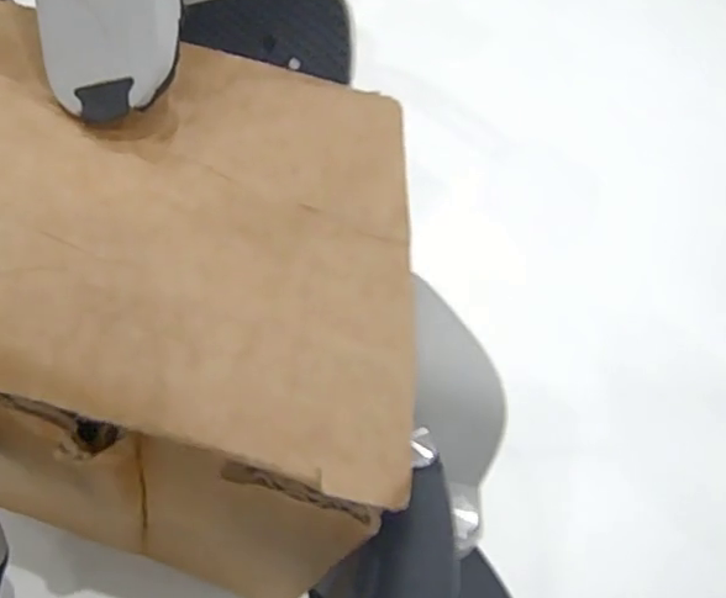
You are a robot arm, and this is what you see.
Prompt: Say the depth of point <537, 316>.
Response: 21.9 cm.

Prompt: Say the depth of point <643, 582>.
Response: 18.1 cm.

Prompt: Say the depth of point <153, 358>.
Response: 6.9 cm.

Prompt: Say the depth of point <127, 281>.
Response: 7.3 cm.

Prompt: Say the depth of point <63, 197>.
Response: 7.7 cm.

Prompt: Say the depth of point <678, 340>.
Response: 23.4 cm.

